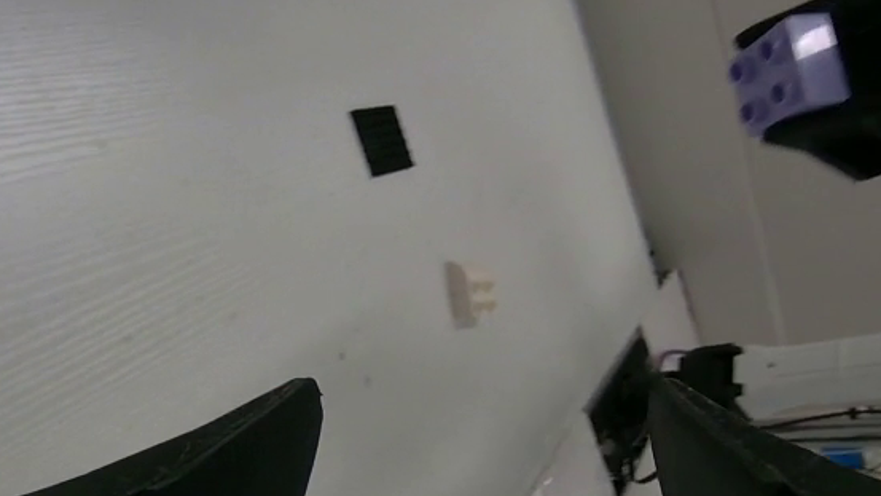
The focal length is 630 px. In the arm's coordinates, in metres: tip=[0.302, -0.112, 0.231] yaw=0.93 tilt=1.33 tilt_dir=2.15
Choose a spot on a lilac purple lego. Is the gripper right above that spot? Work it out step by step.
Lilac purple lego: at (790, 75)
Where the gripper would land: (80, 438)
Error right in the image ≈ 0.090 m
Error up in the image ≈ 0.114 m
Image right, in the arm's axes = (cos(yaw), sin(yaw)) = (cos(0.93), sin(0.93)) = (0.598, 0.802)
Image up, in the arm's axes = (-sin(yaw), cos(yaw)) = (-0.802, 0.598)
Move = error right · image right + error up · image up = 0.090 · (0.598, 0.802) + 0.114 · (-0.802, 0.598) = (-0.038, 0.140) m
Goal = tip + move = (0.302, -0.112) + (-0.038, 0.140) = (0.264, 0.028) m
Distance to move = √((-0.038)² + 0.140²) = 0.145 m
Lined up (within 0.02 m)? 0.145 ≥ 0.02, so no
